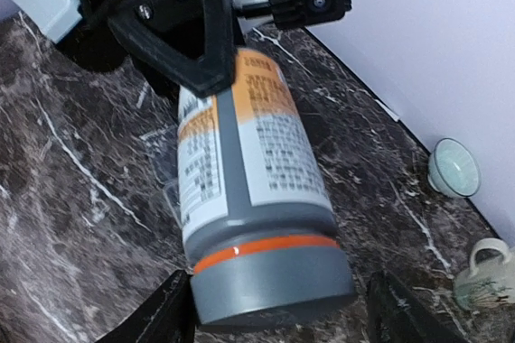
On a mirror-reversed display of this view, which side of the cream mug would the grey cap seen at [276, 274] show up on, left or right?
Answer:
Right
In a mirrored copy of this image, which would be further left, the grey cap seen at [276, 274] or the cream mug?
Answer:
The cream mug
